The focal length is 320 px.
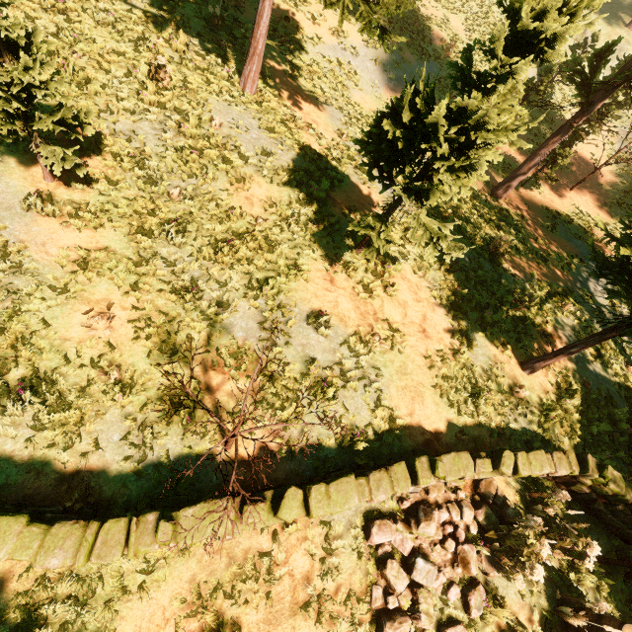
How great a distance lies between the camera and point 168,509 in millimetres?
4453

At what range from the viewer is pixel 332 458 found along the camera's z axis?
20.3 feet

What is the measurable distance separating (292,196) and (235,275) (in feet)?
10.8

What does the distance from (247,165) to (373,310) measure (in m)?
5.63

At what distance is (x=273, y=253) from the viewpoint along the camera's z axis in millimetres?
8164

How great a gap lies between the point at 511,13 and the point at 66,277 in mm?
8641

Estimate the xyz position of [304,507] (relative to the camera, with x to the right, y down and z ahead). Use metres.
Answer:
(-0.18, 3.05, 5.04)

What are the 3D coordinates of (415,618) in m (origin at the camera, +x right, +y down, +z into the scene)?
(1.67, 5.09, 5.32)

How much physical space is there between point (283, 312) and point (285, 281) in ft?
2.85

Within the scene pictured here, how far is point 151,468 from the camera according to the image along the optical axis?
5.33m

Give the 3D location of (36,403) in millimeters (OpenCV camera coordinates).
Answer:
(-4506, 1407, 5086)

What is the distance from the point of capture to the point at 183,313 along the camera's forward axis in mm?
6738

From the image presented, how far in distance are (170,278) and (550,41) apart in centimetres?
763

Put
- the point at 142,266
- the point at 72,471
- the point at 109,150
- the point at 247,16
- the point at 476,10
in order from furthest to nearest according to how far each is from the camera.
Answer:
1. the point at 476,10
2. the point at 247,16
3. the point at 109,150
4. the point at 142,266
5. the point at 72,471

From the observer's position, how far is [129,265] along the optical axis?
22.0 ft

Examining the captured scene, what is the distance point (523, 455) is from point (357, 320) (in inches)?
179

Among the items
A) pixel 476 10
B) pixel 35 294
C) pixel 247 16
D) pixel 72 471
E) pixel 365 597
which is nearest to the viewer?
pixel 72 471

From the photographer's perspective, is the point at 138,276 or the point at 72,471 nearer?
the point at 72,471

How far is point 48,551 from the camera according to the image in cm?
374

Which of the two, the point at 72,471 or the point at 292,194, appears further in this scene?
the point at 292,194

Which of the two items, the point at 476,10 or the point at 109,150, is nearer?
the point at 109,150

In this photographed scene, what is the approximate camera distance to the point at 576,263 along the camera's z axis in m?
14.6

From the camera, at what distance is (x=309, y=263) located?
8.42 metres
